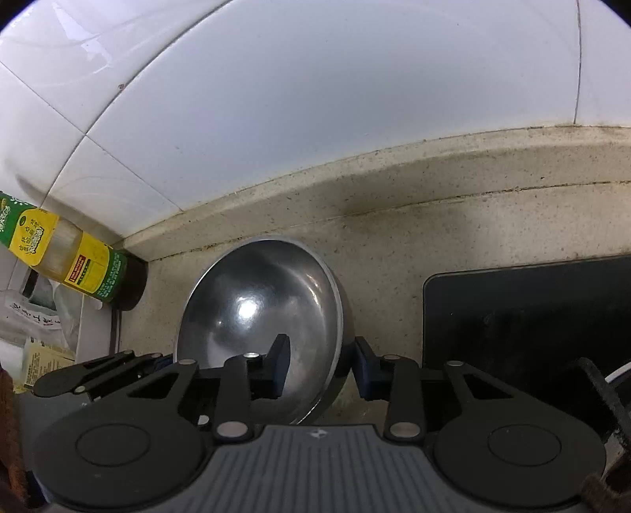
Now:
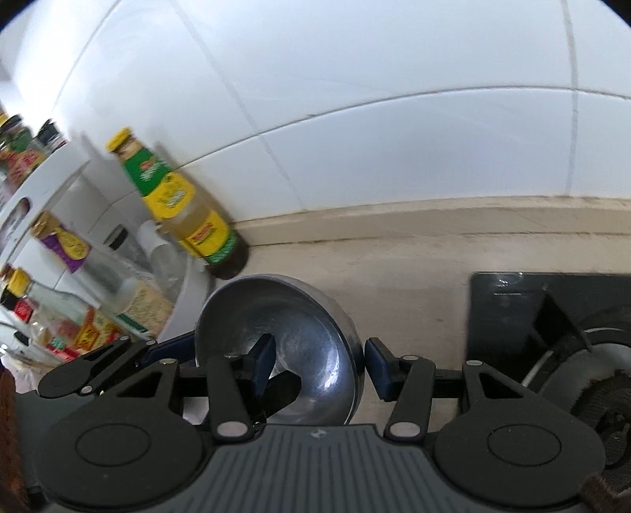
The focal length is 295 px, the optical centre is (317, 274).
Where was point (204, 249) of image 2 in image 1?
[86, 286]
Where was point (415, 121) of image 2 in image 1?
[271, 33]
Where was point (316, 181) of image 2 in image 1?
[173, 171]
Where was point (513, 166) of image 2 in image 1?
[478, 79]
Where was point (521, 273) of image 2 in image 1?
[513, 267]
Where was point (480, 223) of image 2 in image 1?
[434, 183]
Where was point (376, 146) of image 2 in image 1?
[224, 97]
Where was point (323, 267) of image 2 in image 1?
hidden
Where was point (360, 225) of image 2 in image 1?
[249, 217]
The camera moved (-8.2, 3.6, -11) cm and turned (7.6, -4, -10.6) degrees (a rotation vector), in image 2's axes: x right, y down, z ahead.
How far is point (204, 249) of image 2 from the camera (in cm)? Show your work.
Match in image 1: (86, 286)
Lens distortion: too large to triangulate
Depth ~ 37.4 cm
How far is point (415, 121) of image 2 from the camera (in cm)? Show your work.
Match in image 1: (271, 33)
Lens distortion: too large to triangulate
Depth ~ 22.8 cm
